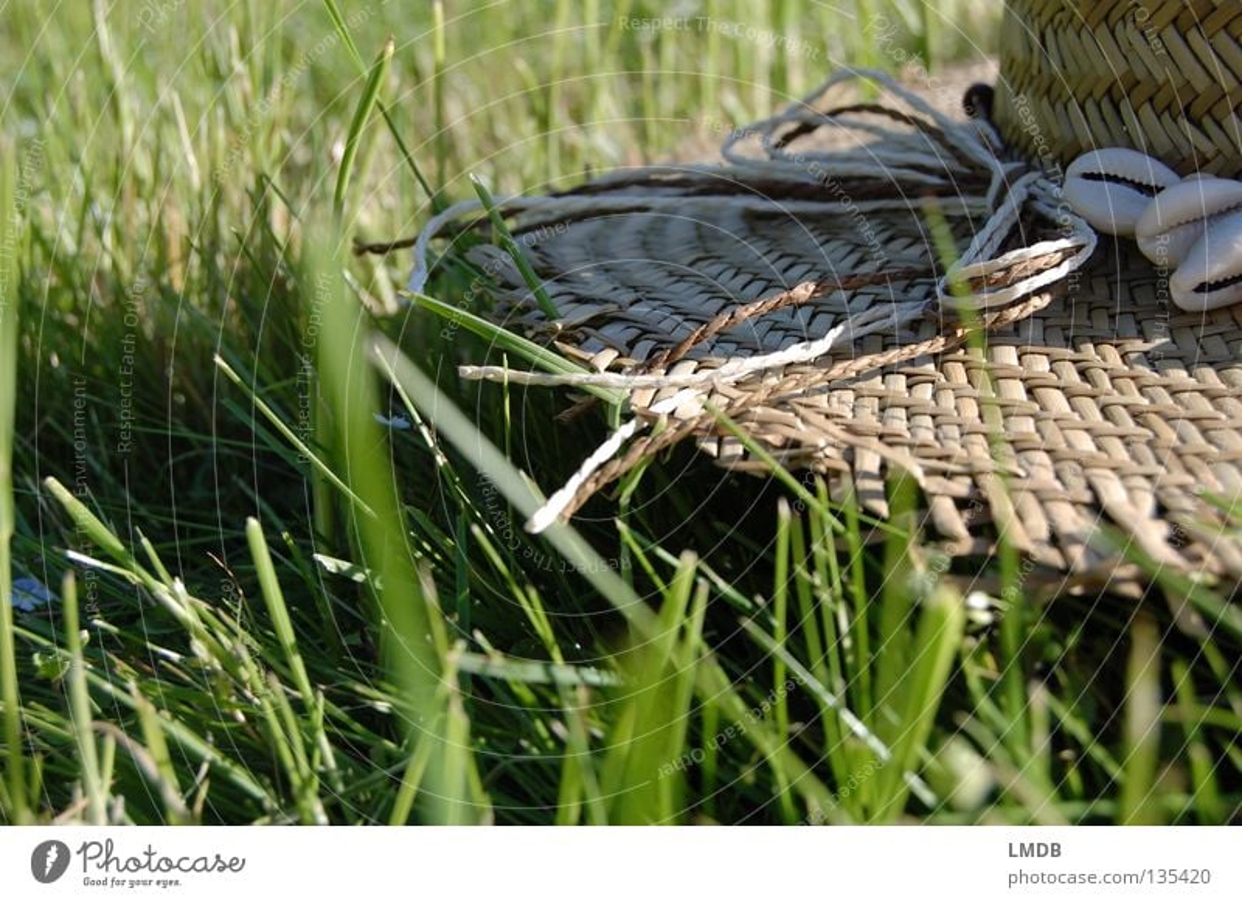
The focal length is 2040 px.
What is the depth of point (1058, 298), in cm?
32.8
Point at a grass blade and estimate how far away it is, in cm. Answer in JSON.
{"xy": [83, 707], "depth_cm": 27.2}
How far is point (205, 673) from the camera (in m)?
0.319
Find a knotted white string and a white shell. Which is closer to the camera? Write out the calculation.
Knotted white string: pixel (815, 168), depth ~ 37.3 cm
White shell: pixel (1115, 187), depth ~ 32.5 cm
Comparison: 32.5 < 37.3
Closer to the camera: white shell
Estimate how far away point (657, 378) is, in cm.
30.4
